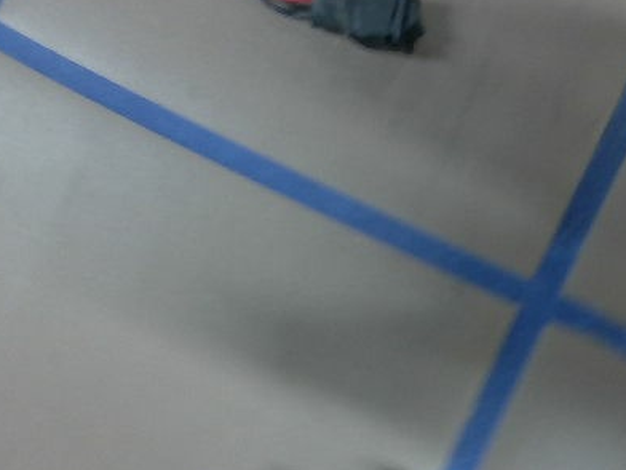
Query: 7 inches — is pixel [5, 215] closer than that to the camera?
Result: no
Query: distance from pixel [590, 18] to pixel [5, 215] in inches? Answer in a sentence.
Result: The distance of pixel [590, 18] from pixel [5, 215] is about 8.7 inches.
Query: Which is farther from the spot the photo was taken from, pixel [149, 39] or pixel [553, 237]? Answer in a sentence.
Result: Of pixel [149, 39] and pixel [553, 237], the one farther from the camera is pixel [149, 39].
